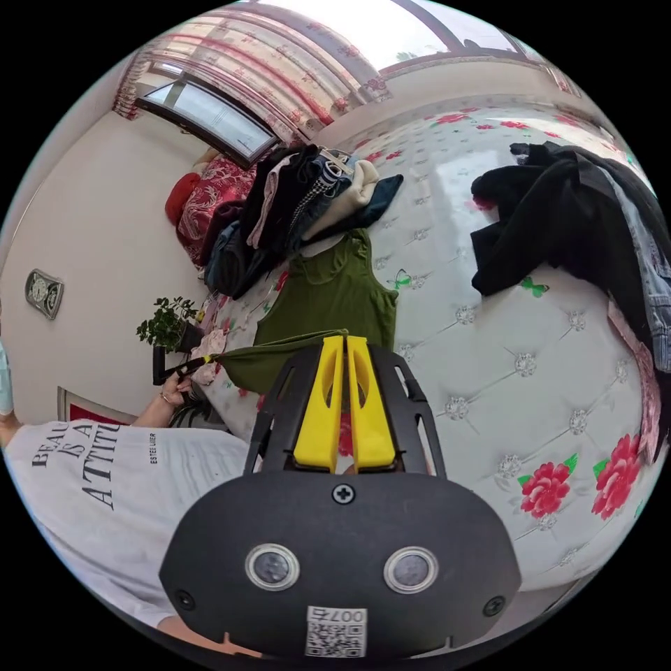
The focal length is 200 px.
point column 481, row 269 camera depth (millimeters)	268
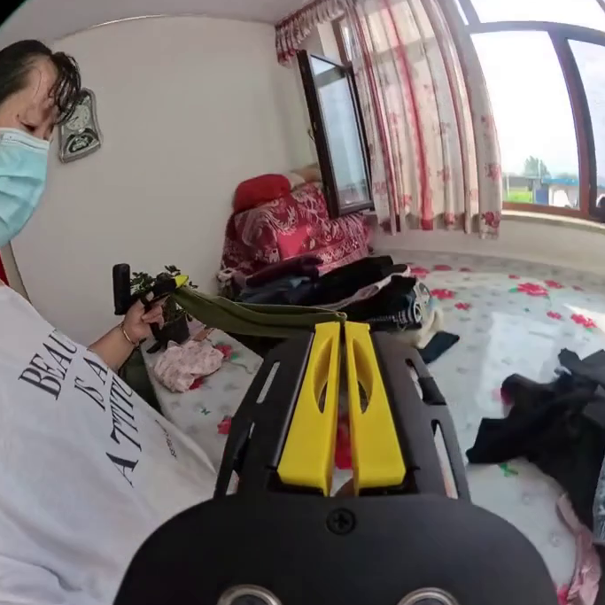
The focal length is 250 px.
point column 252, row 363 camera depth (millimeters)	1164
